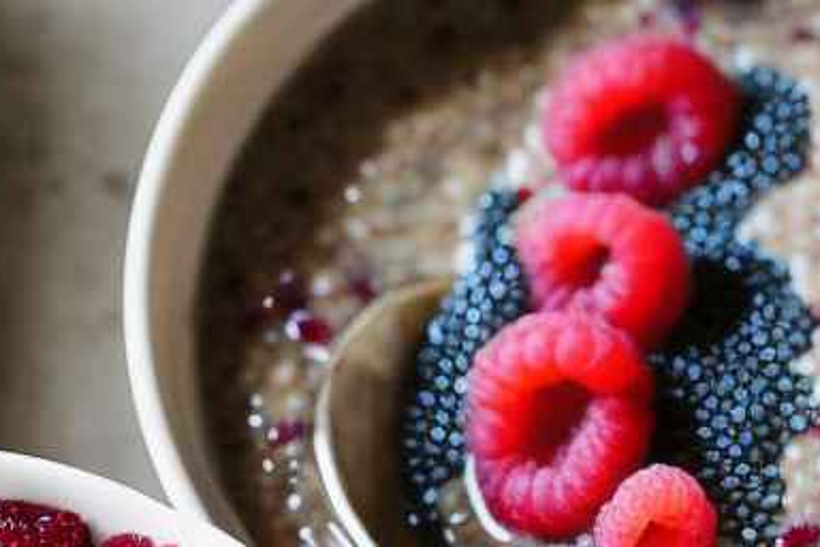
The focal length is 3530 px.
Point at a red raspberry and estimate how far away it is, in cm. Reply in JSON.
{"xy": [639, 118], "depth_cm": 36.9}
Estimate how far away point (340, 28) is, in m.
0.374
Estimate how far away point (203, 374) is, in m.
0.369
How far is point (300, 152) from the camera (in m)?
0.375
